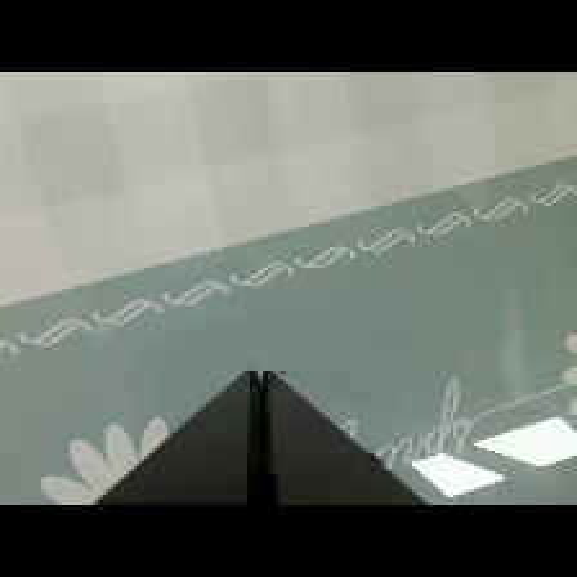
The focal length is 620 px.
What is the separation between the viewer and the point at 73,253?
0.963 ft

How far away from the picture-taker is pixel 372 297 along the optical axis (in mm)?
336

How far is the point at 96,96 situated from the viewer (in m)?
0.285

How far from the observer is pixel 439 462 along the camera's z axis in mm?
361

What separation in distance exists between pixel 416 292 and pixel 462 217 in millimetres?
48

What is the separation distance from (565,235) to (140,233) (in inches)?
9.50

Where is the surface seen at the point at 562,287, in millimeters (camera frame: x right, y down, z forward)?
(173, -7, 363)

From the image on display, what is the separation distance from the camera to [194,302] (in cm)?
31.2

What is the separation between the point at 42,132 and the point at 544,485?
0.348m

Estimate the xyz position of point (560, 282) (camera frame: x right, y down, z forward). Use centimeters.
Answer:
(17.1, -1.0, 36.3)

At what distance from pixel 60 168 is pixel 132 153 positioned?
34 mm

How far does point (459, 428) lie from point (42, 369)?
233 millimetres

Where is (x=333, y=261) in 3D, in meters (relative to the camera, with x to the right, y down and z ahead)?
(0.034, -0.020, 0.327)

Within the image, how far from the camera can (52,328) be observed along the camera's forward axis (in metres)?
0.296

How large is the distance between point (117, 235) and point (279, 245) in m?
0.081

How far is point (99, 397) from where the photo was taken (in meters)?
0.307

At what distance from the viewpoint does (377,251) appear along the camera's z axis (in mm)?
332

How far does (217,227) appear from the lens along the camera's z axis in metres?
0.309
